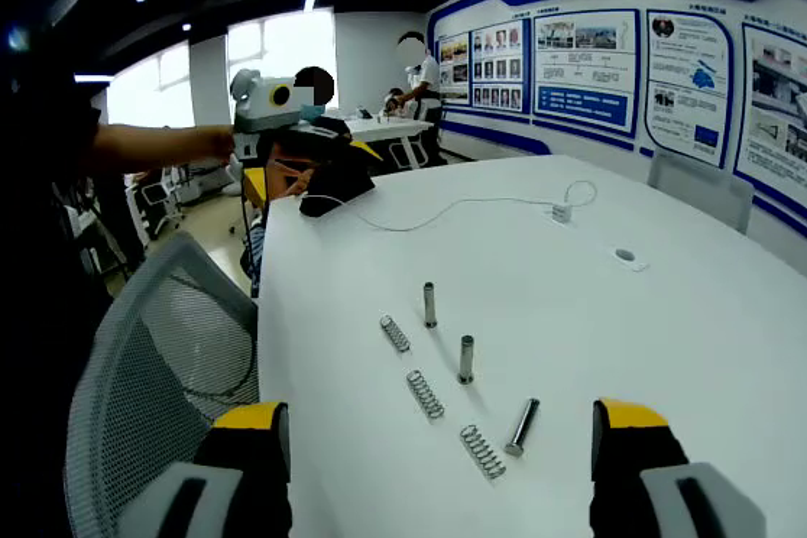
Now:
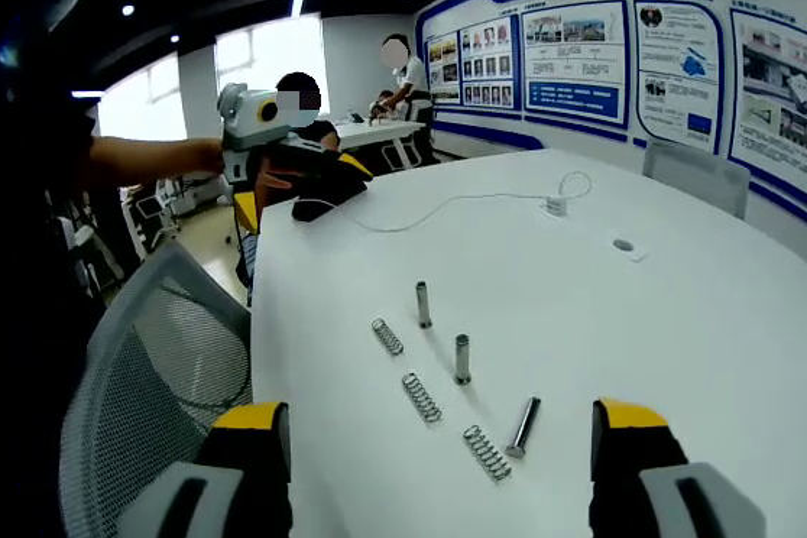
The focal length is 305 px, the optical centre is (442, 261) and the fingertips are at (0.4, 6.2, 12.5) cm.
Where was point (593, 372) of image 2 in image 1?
[591, 375]
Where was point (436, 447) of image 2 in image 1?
[437, 444]
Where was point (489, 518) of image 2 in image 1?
[486, 513]
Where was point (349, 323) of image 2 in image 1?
[356, 320]
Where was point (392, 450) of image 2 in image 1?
[396, 444]
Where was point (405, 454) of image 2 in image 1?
[408, 449]
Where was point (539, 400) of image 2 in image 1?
[538, 401]
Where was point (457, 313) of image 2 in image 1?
[462, 313]
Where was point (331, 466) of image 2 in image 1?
[329, 466]
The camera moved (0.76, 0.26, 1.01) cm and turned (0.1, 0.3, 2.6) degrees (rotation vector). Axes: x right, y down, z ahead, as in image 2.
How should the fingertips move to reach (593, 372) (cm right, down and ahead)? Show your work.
Match in image 1: (591, 375)
Lens distortion: too large to triangulate
Depth by eye ≈ 27.0 cm
Right of the camera ≈ 15.4 cm
Down from the camera ≈ 11.3 cm
From the fingertips = (right, down, depth) − fingertips = (15.4, 11.3, 27.0) − (0.4, 6.2, 12.5) = (15.0, 5.1, 14.5) cm
Between the fingers? no
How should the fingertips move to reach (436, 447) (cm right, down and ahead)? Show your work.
Match in image 1: (437, 444)
Lens distortion: too large to triangulate
Depth by eye ≈ 22.0 cm
Right of the camera ≈ -0.5 cm
Down from the camera ≈ 15.4 cm
From the fingertips = (right, down, depth) − fingertips = (-0.5, 15.4, 22.0) − (0.4, 6.2, 12.5) = (-0.9, 9.2, 9.5) cm
Between the fingers? no
